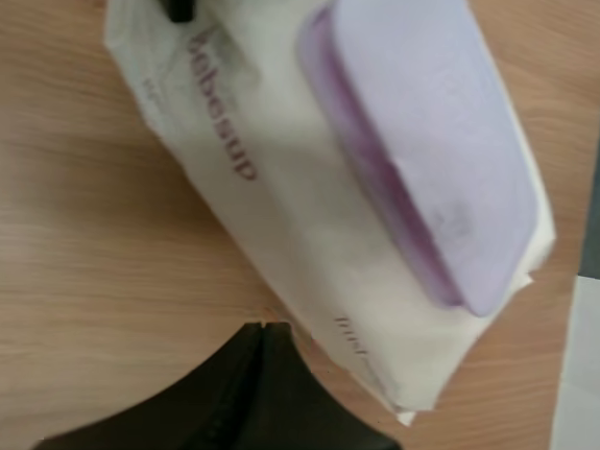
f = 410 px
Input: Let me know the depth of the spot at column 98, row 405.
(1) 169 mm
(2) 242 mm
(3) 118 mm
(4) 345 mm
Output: 1
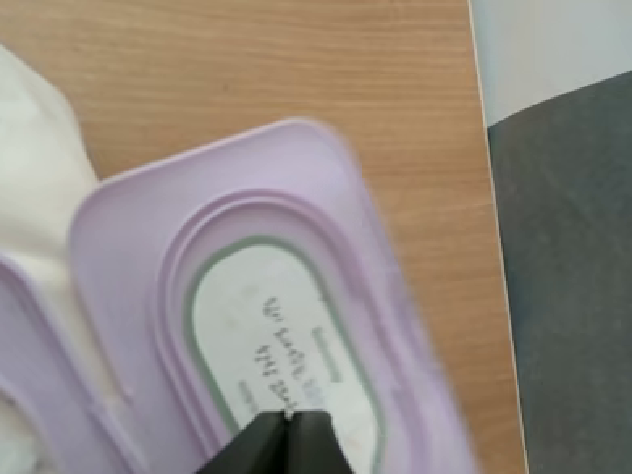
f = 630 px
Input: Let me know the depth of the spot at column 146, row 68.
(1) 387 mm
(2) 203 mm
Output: 2
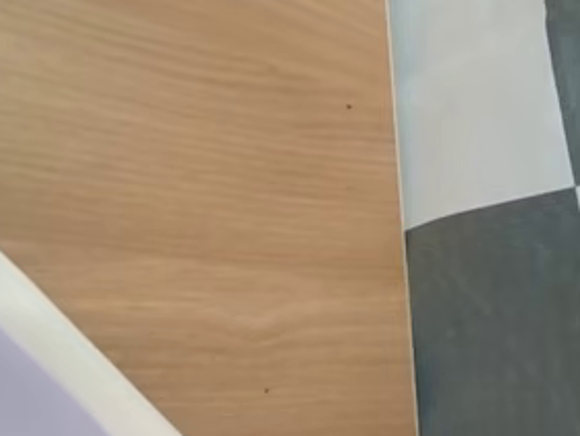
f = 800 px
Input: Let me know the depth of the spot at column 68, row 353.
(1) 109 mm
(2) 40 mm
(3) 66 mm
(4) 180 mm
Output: 4
